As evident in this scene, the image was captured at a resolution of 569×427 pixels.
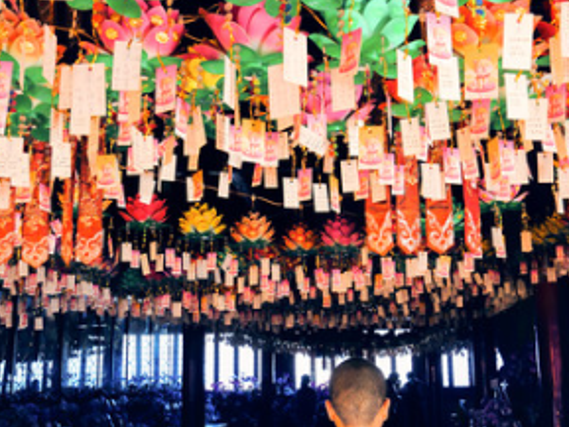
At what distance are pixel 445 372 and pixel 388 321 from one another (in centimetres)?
957

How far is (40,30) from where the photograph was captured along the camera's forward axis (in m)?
2.32

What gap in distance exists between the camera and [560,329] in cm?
601

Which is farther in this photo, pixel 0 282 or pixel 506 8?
pixel 0 282

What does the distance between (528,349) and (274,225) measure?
193 inches

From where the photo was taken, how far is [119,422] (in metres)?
10.5

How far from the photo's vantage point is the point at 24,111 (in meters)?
2.83

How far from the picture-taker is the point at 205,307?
802 cm

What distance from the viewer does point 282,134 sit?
3044 mm

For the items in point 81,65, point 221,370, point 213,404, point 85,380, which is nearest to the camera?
point 81,65

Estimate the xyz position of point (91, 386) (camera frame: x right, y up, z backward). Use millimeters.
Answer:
(-3716, -3367, -12583)

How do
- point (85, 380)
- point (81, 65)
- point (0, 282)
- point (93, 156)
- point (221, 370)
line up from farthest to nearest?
point (221, 370), point (85, 380), point (0, 282), point (93, 156), point (81, 65)

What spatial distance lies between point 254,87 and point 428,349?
17970 mm

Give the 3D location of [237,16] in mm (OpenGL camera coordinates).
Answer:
(-157, 667, -2277)

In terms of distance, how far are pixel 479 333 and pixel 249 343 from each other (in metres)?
7.16

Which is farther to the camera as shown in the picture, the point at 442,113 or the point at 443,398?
the point at 443,398

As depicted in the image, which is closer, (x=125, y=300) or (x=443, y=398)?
(x=125, y=300)

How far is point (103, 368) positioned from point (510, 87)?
12.3 metres

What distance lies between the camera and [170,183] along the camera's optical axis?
18.3ft

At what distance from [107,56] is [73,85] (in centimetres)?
21

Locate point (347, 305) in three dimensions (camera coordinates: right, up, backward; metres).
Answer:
(1.08, -1.58, -10.89)

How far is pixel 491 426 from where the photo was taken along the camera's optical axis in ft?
24.2

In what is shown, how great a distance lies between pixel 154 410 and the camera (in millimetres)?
12507
